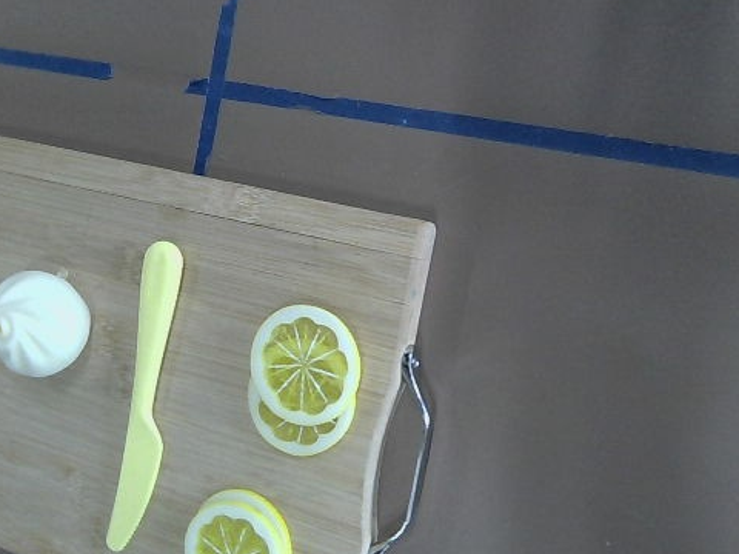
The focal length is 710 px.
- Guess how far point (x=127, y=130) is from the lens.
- 41.8 cm
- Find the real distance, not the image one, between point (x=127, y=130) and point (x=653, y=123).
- 28.7 cm
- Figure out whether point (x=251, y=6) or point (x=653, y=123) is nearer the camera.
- point (x=653, y=123)
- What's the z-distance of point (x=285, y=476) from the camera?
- 36.6 cm
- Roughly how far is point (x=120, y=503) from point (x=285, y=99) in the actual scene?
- 23.7 cm
